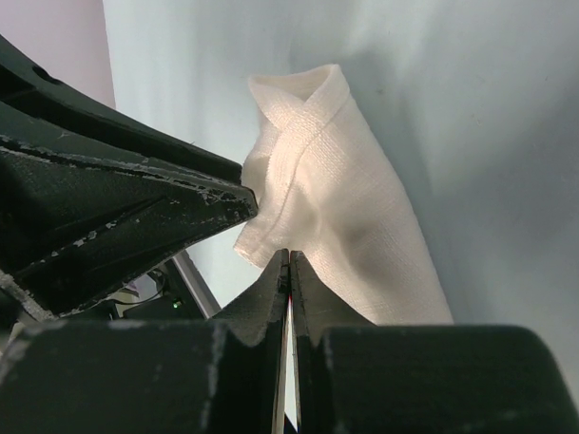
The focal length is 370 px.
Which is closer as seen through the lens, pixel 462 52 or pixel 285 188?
pixel 462 52

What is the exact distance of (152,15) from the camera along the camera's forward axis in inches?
12.16

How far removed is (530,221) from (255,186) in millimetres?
97

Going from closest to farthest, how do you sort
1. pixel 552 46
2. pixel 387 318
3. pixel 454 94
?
pixel 552 46, pixel 454 94, pixel 387 318

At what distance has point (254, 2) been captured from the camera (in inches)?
7.45

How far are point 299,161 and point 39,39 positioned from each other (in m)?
0.46

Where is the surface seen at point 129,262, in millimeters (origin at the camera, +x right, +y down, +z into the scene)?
(-62, 17, 143)

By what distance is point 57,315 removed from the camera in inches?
5.25

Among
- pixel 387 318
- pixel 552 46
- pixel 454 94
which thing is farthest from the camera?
pixel 387 318

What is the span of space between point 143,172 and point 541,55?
0.12 meters

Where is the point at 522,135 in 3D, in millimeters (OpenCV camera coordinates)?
(67, -24, 105)

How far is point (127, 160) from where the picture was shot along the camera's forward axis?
0.12 metres

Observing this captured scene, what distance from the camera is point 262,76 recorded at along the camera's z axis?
6.33 inches

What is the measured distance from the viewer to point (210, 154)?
157 millimetres

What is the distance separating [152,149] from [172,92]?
19.4 cm

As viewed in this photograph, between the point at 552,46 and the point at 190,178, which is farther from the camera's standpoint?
the point at 190,178

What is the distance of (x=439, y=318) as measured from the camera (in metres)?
0.13

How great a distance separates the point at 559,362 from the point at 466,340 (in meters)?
0.11

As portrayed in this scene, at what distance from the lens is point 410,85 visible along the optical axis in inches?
5.11

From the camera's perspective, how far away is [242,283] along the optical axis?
0.969ft

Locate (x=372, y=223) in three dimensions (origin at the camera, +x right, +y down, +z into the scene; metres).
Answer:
(0.031, 0.002, 0.137)

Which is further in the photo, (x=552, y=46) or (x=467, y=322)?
(x=467, y=322)

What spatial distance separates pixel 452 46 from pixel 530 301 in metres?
0.08
